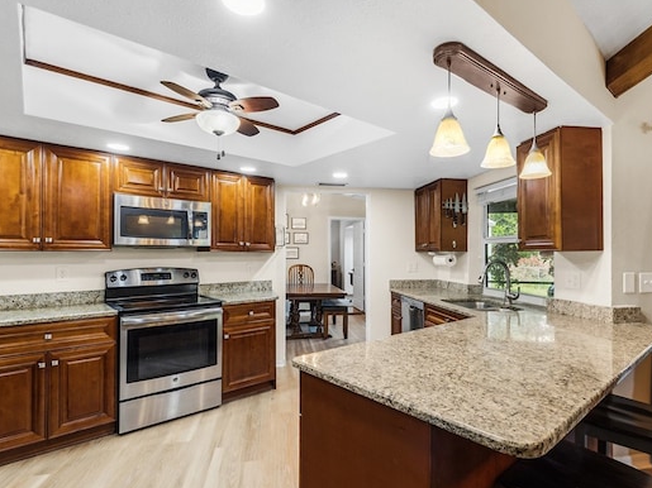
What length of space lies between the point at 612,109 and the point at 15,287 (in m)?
4.15

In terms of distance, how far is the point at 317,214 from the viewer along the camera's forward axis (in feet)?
24.4

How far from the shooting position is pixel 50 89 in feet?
7.37

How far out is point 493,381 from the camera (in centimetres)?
109

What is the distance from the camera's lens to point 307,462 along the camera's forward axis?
1235 millimetres

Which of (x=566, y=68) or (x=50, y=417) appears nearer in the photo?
(x=566, y=68)

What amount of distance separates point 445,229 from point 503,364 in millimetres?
2691

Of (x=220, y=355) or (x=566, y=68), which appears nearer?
(x=566, y=68)

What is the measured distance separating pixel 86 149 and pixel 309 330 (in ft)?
13.2

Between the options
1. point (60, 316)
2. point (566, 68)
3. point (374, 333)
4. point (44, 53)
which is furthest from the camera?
point (374, 333)

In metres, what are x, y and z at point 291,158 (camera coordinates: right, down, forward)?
(-0.30, -0.76, 3.26)

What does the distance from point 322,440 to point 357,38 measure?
1.43m

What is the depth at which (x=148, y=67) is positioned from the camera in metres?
2.17

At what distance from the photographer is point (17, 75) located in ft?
5.67

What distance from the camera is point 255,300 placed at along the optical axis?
335 cm

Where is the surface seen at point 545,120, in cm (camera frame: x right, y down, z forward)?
(126, -71, 202)

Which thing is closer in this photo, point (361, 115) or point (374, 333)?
point (361, 115)

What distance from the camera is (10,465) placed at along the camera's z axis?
7.44 feet

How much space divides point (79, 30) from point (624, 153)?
3041mm

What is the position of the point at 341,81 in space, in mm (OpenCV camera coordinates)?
(75, -745, 1666)

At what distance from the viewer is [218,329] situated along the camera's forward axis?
10.1 ft

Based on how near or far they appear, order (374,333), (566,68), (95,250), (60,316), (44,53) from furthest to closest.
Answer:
1. (374,333)
2. (95,250)
3. (60,316)
4. (44,53)
5. (566,68)

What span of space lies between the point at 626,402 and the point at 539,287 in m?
1.69
